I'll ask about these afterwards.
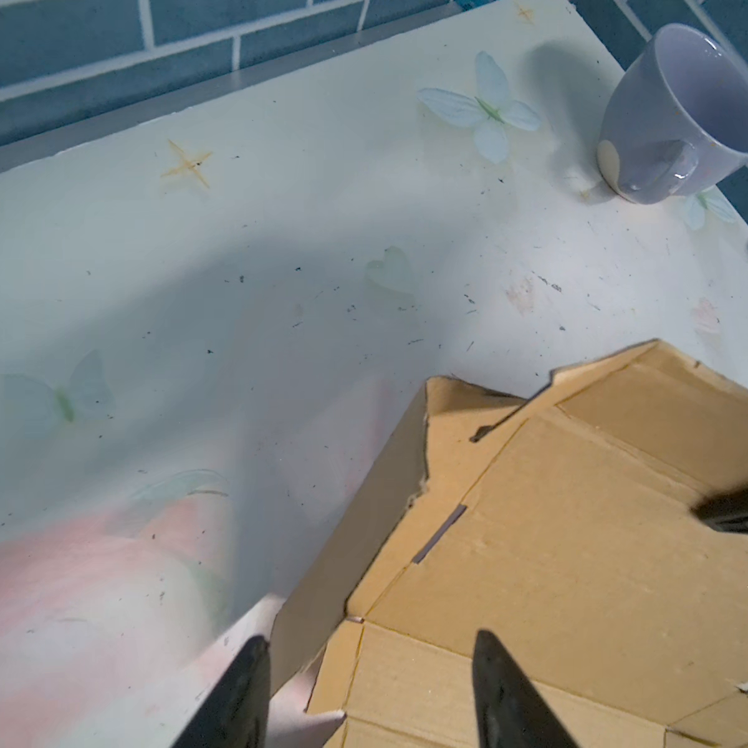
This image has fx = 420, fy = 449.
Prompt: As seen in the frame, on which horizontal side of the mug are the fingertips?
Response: left

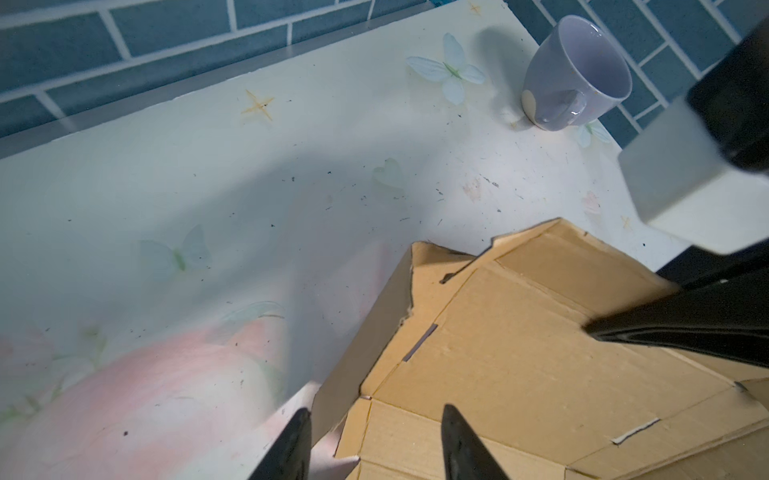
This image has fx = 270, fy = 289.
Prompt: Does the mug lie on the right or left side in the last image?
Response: right

